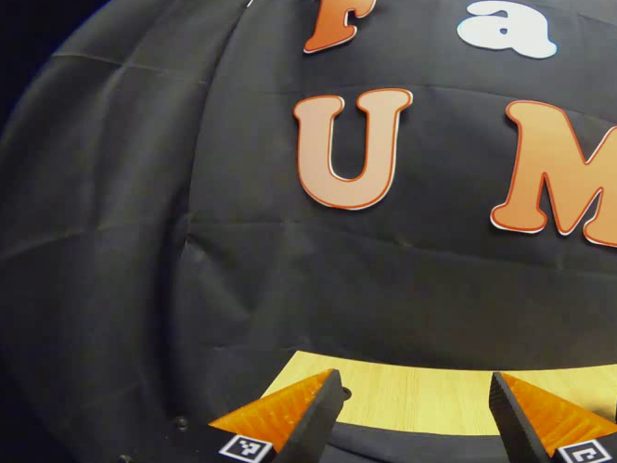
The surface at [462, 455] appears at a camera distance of 0.312m.
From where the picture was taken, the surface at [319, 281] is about 0.642m away.
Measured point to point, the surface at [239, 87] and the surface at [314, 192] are 0.378m apart.
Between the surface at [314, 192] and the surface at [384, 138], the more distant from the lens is the surface at [314, 192].
